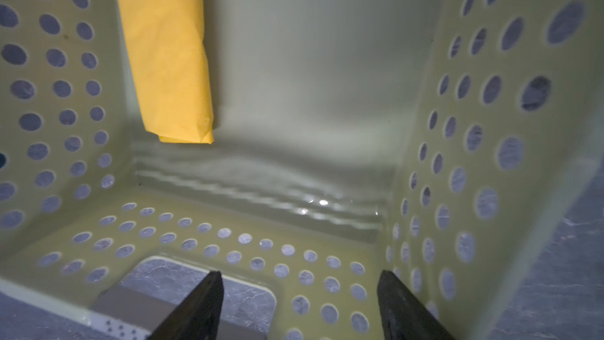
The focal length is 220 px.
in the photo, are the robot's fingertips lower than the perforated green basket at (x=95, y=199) yes
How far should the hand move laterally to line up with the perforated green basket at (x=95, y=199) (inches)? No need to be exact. left 5
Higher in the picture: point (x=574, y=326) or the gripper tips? the gripper tips
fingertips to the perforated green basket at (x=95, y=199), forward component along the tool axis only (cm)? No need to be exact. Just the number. 7
